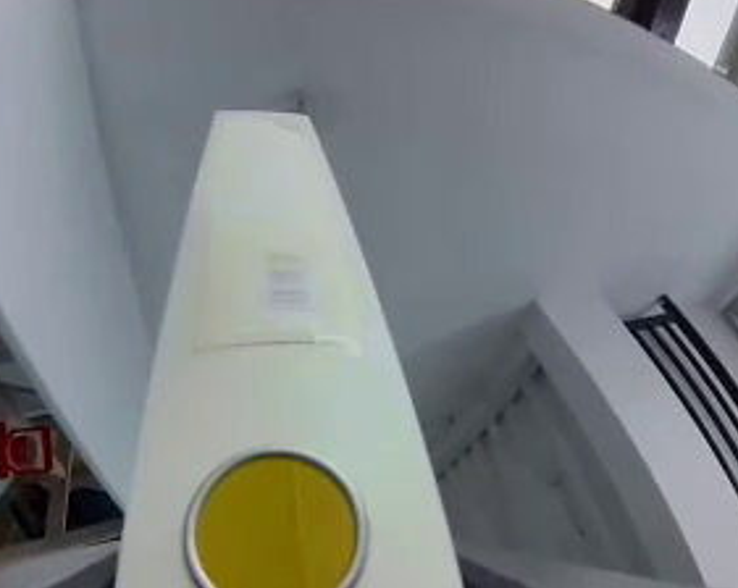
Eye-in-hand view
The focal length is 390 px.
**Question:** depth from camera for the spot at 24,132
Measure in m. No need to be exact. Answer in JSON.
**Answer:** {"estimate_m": 0.34}

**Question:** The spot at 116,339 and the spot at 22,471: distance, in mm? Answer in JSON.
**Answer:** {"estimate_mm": 362}

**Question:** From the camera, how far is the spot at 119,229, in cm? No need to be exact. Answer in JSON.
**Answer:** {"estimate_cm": 81}

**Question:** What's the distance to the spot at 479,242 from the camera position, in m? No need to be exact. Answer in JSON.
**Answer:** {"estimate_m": 1.43}

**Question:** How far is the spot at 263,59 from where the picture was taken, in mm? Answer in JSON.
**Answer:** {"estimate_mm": 780}

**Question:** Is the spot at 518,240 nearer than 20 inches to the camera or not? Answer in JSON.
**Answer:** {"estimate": false}

